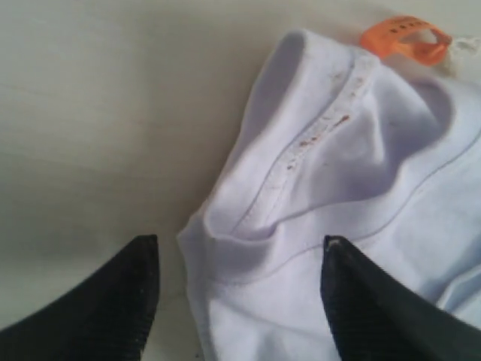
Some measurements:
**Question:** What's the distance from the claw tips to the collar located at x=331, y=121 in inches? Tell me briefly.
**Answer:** My estimate: 2.4 in.

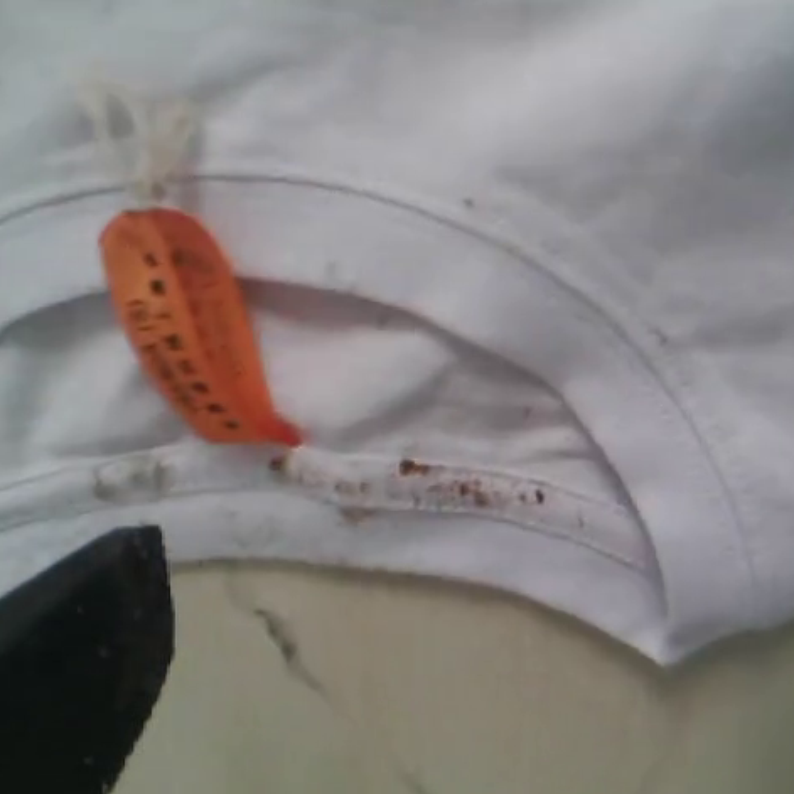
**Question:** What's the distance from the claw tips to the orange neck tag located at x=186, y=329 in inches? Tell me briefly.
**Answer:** My estimate: 2.8 in.

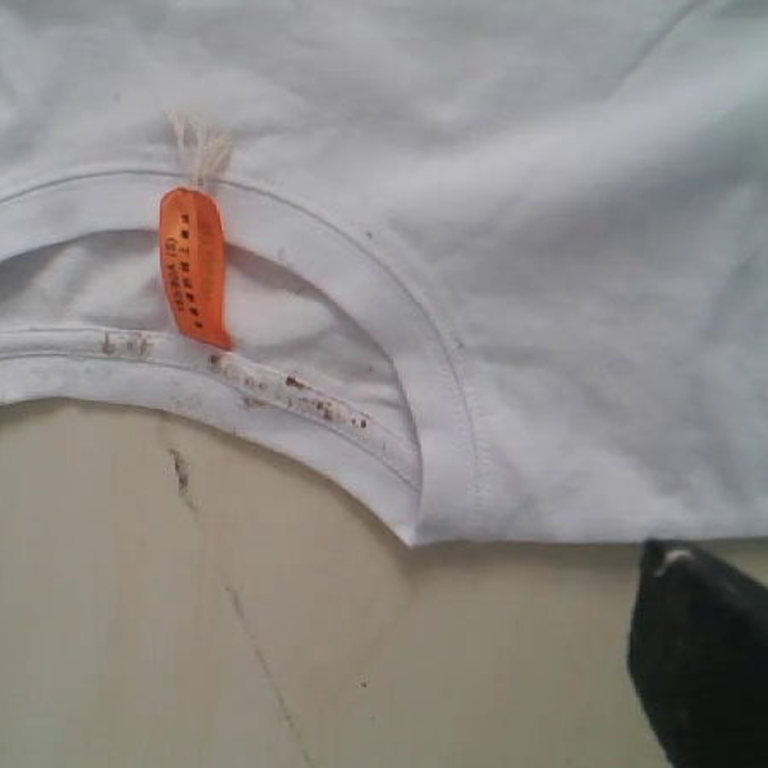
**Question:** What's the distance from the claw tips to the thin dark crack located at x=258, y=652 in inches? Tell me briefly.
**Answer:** My estimate: 7.0 in.

